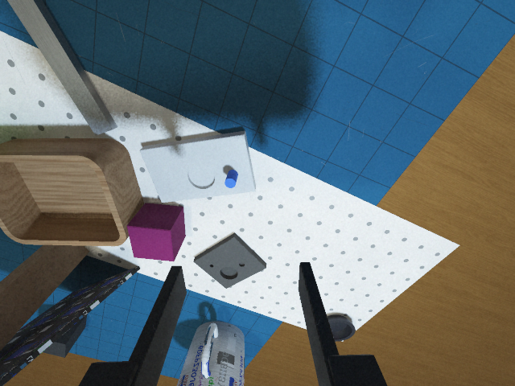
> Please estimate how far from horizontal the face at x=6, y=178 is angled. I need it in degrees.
Around 90 degrees
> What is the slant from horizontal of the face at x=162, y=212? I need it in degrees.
Around 90 degrees
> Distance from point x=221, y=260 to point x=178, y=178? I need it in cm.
Around 12 centimeters
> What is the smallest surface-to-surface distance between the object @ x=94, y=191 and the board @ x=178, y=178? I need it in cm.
Around 2 centimeters
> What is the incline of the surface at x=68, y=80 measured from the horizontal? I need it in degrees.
Around 0 degrees
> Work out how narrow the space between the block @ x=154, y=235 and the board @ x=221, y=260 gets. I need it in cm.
Around 3 centimeters
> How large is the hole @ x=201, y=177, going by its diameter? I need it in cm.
Around 3 centimeters
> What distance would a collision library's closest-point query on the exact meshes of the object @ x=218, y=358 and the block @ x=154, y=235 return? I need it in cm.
Around 13 centimeters
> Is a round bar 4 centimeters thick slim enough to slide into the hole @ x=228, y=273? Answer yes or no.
No
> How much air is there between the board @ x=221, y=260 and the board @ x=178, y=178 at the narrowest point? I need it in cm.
Around 6 centimeters
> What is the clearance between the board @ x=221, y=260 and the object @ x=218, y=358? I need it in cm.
Around 6 centimeters
